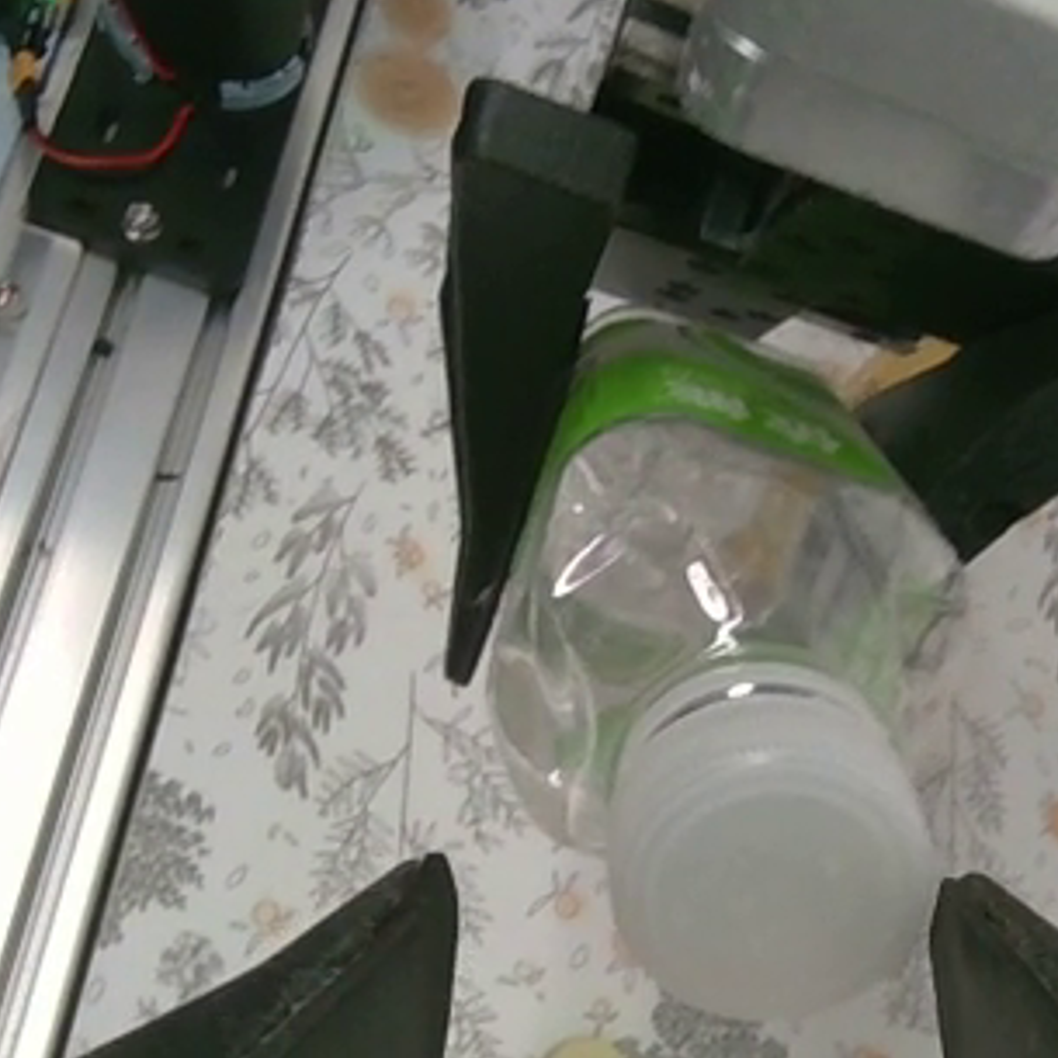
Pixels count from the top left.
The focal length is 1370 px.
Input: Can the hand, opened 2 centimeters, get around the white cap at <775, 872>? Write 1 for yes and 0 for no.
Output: 0
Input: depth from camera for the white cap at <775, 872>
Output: 13.5 centimeters
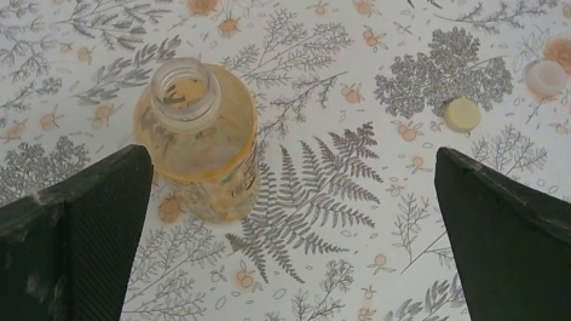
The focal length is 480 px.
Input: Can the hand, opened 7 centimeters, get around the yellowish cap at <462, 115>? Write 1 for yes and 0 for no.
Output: 1
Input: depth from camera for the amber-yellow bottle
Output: 20.1 centimeters
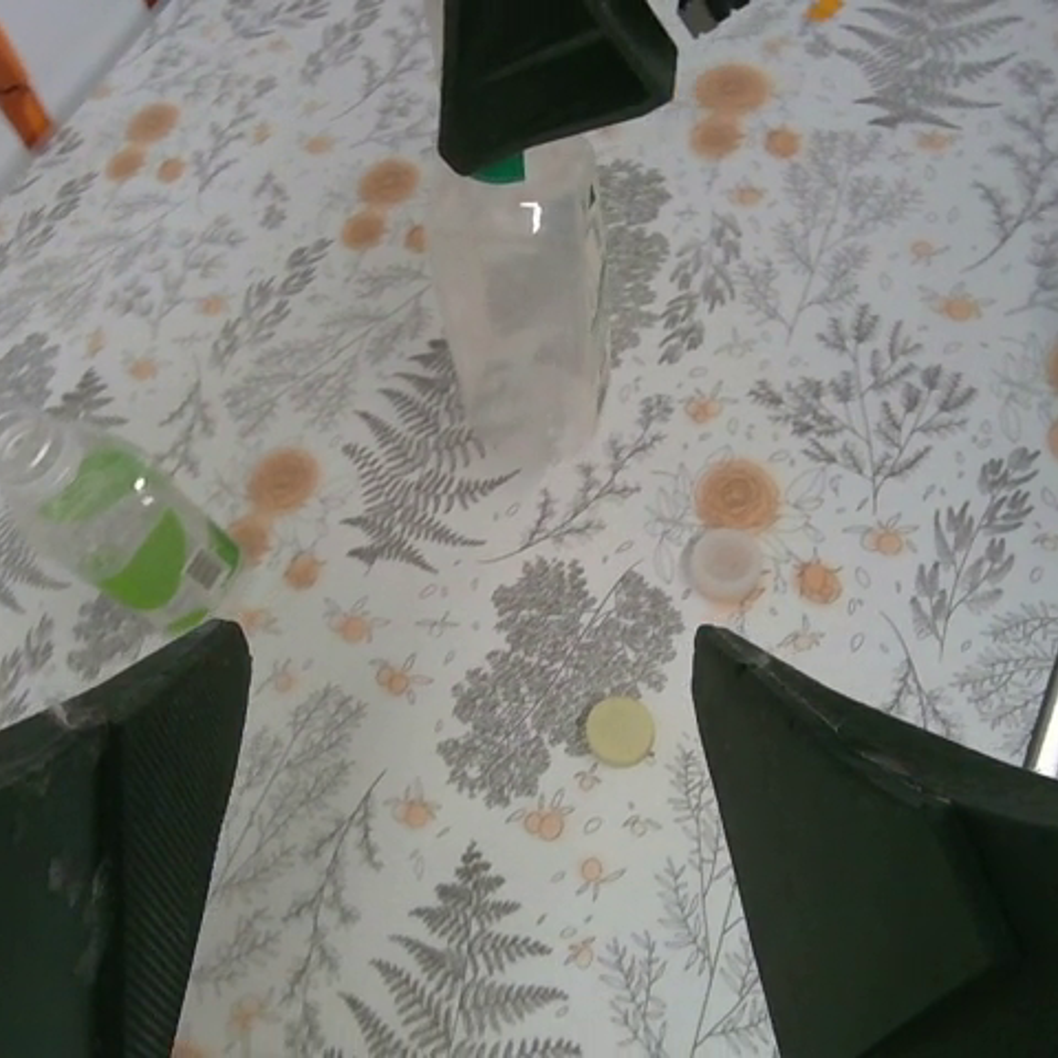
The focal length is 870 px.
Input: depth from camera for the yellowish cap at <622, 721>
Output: 37.6 centimeters
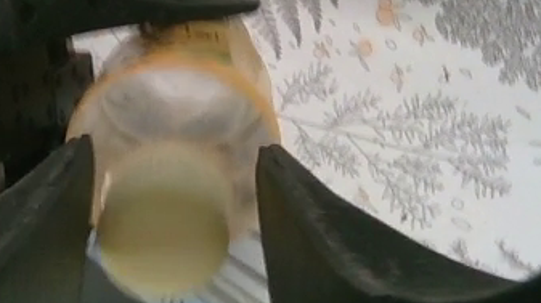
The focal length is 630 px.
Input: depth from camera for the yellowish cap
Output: 13.5 centimeters
